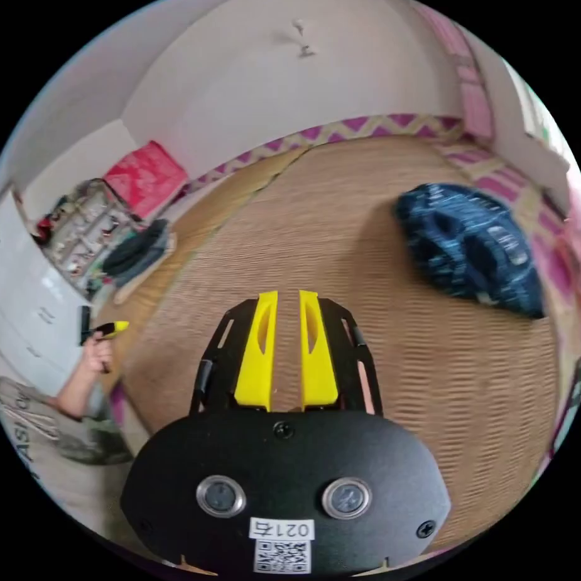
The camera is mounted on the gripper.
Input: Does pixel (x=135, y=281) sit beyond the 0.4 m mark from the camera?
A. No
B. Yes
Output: B.
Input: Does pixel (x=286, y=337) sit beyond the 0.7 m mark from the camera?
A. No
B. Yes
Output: A.
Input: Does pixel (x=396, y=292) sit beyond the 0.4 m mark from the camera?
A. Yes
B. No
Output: B.
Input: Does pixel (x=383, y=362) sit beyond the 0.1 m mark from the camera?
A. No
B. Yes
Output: B.
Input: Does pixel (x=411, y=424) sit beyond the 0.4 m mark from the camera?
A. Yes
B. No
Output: B.
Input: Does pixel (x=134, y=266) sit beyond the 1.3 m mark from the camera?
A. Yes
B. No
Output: B.
